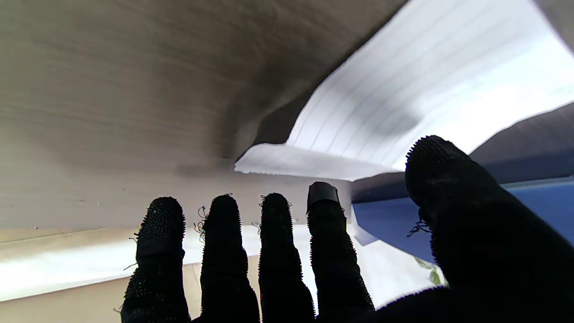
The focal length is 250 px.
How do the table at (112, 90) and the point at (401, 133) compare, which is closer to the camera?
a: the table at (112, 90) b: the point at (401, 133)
a
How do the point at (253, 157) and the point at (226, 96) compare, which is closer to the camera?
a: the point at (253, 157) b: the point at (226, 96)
b
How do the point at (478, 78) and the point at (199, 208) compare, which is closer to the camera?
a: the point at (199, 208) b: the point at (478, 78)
b
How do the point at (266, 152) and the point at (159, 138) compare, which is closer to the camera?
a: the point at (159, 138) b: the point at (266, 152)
a
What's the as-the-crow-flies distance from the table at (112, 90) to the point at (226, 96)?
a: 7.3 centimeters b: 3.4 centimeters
b
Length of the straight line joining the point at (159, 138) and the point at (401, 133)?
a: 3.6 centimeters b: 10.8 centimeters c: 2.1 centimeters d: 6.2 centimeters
b
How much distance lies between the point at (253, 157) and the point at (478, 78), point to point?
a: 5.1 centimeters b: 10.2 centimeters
b
